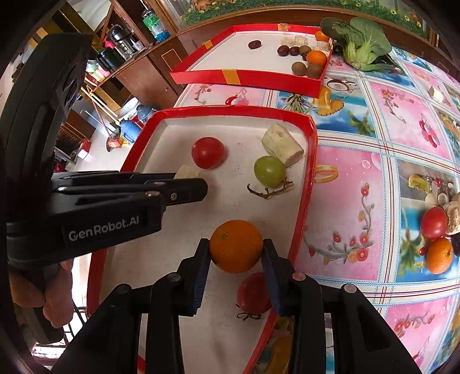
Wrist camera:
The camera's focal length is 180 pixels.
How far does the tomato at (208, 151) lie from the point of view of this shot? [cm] Approximately 16.0cm.
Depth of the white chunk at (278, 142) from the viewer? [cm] Approximately 14.4cm.
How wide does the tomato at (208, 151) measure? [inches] Approximately 1.3in.
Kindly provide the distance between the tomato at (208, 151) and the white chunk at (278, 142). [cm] Approximately 6.4cm.
